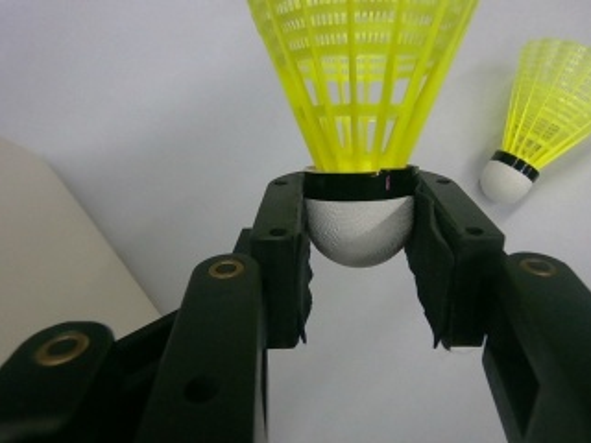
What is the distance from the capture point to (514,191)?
0.672 feet

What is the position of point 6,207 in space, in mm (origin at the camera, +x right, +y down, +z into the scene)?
(-105, -5, 156)

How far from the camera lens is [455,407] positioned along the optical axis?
0.706ft

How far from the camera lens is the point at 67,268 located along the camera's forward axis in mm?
165

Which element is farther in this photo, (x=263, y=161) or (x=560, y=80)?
(x=263, y=161)

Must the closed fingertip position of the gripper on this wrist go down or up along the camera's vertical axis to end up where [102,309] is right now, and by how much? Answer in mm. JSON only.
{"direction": "down", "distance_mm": 40}

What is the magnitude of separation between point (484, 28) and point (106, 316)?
0.853 ft

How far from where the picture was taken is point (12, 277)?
0.129 metres

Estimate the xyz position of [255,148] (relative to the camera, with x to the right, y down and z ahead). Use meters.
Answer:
(-0.023, -0.043, 0.237)

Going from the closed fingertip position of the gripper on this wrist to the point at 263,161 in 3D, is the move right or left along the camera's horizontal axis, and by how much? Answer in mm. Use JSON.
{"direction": "left", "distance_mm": 33}

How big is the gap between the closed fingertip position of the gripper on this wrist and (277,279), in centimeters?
3.6

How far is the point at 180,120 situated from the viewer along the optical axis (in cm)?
24.0

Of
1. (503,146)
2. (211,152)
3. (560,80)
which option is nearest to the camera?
(560,80)

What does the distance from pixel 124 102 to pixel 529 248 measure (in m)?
0.252

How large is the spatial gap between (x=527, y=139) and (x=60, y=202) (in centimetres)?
23.8

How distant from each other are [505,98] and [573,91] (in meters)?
0.053

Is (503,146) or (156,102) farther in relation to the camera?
(156,102)

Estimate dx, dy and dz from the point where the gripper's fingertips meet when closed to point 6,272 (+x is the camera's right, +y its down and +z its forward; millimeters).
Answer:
(-101, 20, 21)

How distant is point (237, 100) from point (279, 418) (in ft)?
0.596

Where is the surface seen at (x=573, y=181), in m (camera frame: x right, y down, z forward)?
(0.167, -0.024, 0.226)

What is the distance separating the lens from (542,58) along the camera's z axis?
0.189 meters

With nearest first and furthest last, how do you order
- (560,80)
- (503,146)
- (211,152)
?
(560,80)
(503,146)
(211,152)

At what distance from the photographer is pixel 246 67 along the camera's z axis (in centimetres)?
24.3

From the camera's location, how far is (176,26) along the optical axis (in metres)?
0.248

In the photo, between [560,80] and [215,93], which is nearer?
[560,80]

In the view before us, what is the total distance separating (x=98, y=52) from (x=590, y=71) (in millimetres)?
267

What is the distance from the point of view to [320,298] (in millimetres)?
225
